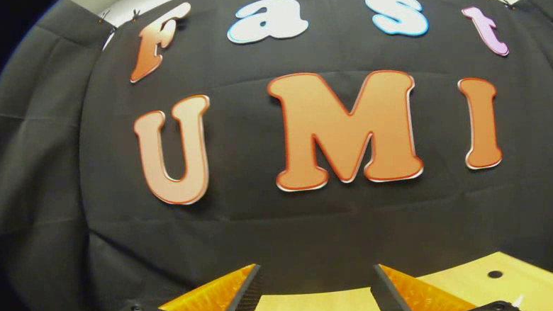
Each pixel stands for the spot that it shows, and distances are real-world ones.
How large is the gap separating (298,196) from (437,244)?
49.7 cm

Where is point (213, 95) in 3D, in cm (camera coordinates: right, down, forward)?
(-19.0, -20.3, 63.8)

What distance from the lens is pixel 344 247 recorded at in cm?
59.1

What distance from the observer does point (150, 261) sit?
668 mm

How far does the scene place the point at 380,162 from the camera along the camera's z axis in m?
0.563

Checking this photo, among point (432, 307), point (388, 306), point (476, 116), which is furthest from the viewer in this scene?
point (476, 116)

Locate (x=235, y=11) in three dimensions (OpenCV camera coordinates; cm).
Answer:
(-17.3, -57.8, 64.4)

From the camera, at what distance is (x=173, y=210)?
65.8 cm

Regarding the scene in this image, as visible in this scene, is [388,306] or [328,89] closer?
[388,306]

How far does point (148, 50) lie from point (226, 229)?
80.4 centimetres

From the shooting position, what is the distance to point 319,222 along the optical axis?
59.8 cm

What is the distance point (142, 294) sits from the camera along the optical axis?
25.11 inches

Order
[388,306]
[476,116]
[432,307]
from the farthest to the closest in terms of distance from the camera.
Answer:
[476,116]
[388,306]
[432,307]

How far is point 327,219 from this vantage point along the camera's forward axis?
1.949 feet

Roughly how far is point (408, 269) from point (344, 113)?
0.599m

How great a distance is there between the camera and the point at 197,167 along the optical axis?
63.5cm

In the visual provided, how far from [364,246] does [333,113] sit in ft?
1.459

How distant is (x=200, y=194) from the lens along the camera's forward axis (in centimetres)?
63.4

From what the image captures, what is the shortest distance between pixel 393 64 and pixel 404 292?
0.674 metres

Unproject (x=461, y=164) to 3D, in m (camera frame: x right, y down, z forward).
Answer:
(0.564, 0.017, 0.528)

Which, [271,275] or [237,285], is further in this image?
[271,275]

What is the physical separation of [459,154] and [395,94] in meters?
0.296
